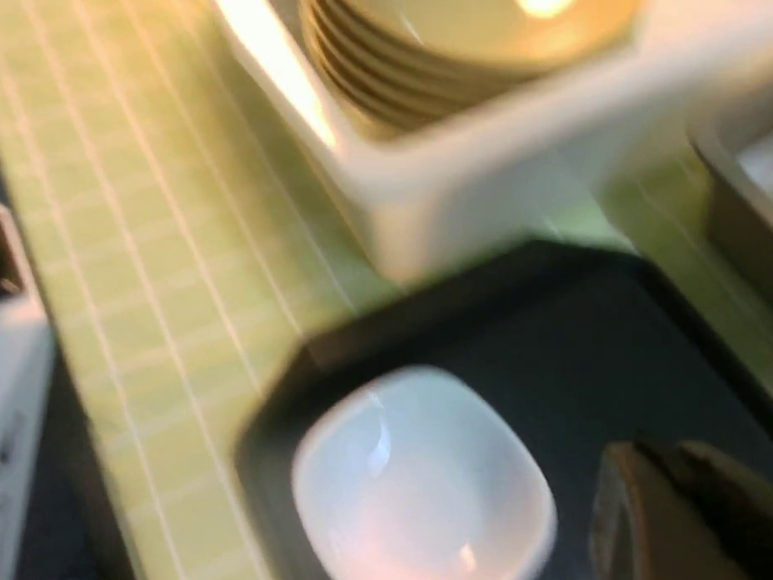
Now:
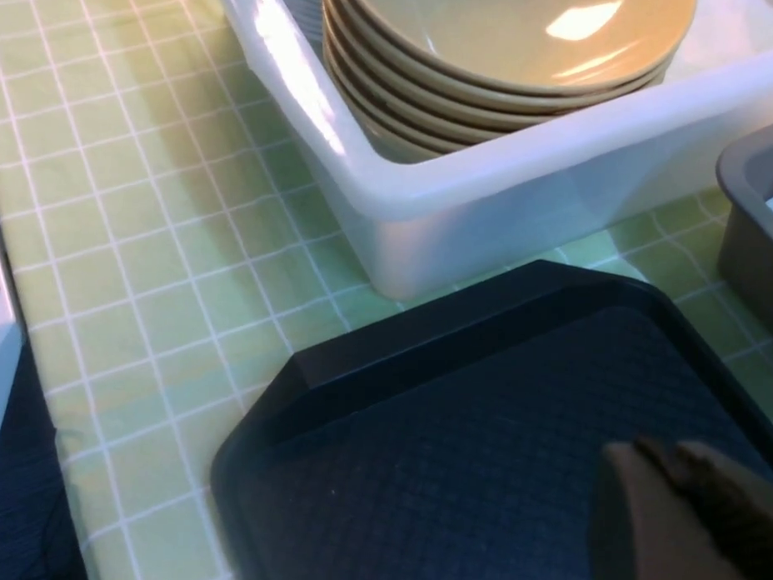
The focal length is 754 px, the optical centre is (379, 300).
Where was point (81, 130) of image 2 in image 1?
[87, 131]
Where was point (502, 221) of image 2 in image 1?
[493, 201]
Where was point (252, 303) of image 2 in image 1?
[262, 290]
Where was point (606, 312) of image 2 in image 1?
[598, 280]
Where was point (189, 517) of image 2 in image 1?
[216, 493]
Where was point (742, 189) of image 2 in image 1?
[719, 158]
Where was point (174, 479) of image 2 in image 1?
[200, 459]
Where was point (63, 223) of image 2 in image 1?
[78, 223]
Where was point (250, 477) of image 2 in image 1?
[270, 454]
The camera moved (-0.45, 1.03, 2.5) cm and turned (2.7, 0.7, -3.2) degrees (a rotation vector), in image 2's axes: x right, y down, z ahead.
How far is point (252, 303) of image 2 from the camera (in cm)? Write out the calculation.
Same point in image 1: (262, 290)
Lens distortion: small
With the camera's turn undone = (262, 290) rotated by (-2.7, -0.7, 3.2) degrees = (252, 319)
Shift in y = 319 - 303 = 16 px
Pixels from centre = 319 - 300 = 19 px
Depth = (focal length * move down - pixels from centre * move ahead) / shift = (754 * 1.03 - 19 * 2.5) / 16 = (776.62 - 47.5) / 16 = 729.12 / 16 = 45.6 cm
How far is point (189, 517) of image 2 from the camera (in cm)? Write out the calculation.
Same point in image 1: (216, 493)
Lens distortion: small
With the camera's turn undone = (216, 493) rotated by (-2.7, -0.7, 3.2) degrees = (192, 522)
Shift in y = 522 - 517 = 5 px, too small to triangulate
Depth by eye ≈ 39.2 cm
